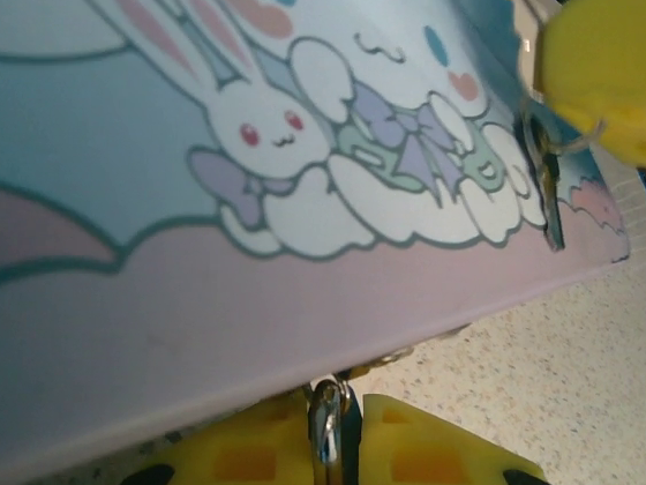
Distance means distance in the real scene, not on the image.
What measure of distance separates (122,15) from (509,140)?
0.06 m

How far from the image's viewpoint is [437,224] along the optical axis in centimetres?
6.0

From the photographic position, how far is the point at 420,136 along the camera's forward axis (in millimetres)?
64

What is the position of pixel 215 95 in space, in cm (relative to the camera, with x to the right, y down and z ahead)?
(-1.1, -1.5, 4.5)

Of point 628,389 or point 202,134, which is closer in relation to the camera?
point 202,134

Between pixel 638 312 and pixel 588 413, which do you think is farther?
pixel 638 312

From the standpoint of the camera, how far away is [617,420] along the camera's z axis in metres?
0.24

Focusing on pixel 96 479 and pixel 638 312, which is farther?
pixel 638 312

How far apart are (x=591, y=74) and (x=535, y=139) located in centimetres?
1.6

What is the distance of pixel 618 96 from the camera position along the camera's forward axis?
7.0cm

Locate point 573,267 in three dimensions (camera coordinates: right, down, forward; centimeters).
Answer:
(4.7, 0.5, 8.2)

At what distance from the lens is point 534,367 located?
8.09 inches

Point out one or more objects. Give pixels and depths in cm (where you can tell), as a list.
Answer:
- padlock (330, 452): 6.3 cm
- tin (134, 291)

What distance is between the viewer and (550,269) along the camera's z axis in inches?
2.96

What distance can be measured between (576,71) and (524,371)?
0.523ft

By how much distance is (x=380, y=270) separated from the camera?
2.01 inches

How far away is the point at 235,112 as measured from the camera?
45 millimetres

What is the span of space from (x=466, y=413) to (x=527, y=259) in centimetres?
11.1
